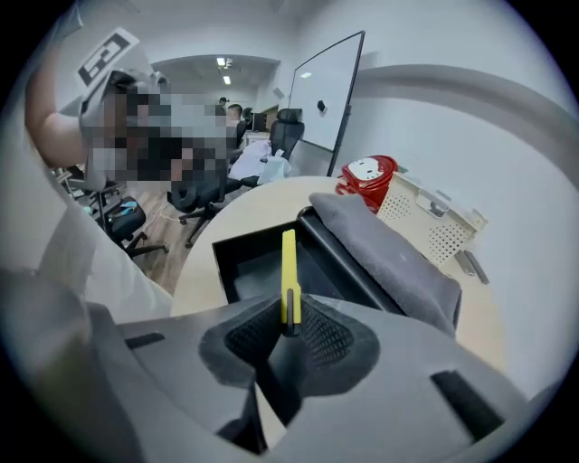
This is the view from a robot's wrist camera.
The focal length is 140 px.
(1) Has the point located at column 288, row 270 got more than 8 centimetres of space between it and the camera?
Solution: Yep.
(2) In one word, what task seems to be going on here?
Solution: Handling
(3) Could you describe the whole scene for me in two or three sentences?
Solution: A grey gripper is in the foreground, reaching over a pale table that holds an open black container, a folded grey cloth, a cream perforated basket and a red item with a white cartoon-like face. On the left, part of a person and some equipment can be seen, with an area blurred out by pixelation. Behind the table are office chairs, a whiteboard, white walls and someone seated further back.
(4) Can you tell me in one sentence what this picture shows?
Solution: A gripper holds a narrow yellow object above an open black container on a light-coloured table in an office-like room.
